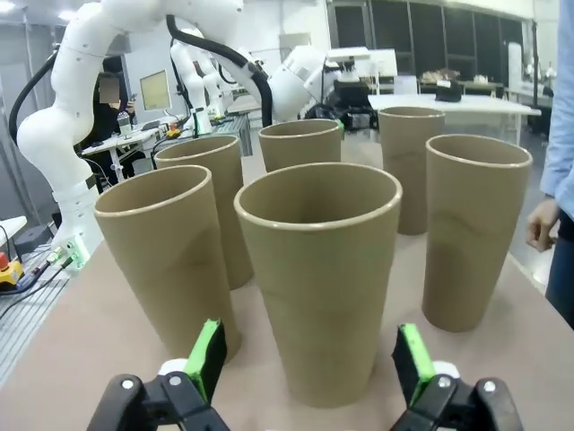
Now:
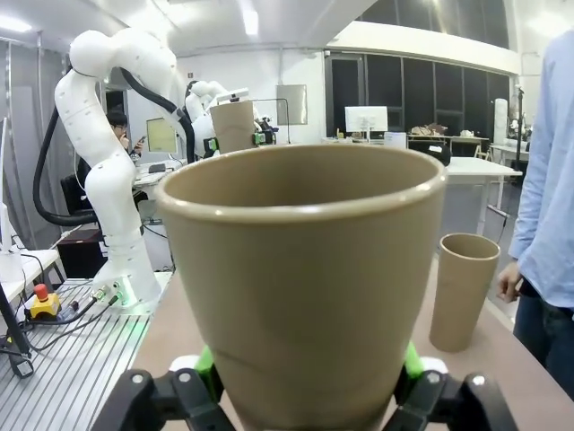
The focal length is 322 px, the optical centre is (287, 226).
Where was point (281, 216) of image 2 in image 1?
moved
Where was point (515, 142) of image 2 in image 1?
[531, 86]
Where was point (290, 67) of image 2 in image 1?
[291, 15]
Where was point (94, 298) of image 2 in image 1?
[48, 262]
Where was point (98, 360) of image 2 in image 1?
hidden
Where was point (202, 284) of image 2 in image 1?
on the gripper
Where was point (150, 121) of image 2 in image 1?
[143, 79]
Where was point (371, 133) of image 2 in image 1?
[380, 78]
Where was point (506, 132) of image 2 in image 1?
[521, 77]
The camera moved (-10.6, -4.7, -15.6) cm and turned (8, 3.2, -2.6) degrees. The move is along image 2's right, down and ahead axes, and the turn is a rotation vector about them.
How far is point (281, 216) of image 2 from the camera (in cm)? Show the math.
Same point in image 1: it moved, so can't triangulate
Estimated depth ≈ 5.2 cm
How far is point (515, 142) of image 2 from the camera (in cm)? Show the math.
Same point in image 1: (531, 86)
Lens distortion: too large to triangulate
Estimated depth ≈ 309.0 cm
